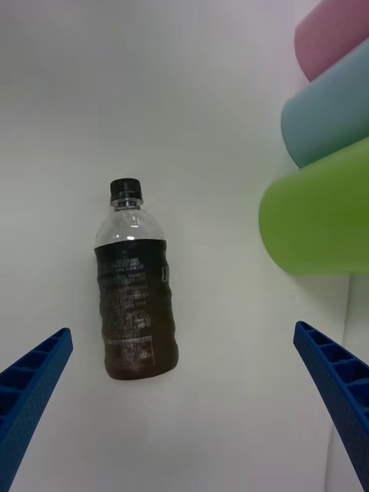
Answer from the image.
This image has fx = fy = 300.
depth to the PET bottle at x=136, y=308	259 millimetres
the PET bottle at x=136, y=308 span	180 millimetres
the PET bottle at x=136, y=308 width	65 millimetres
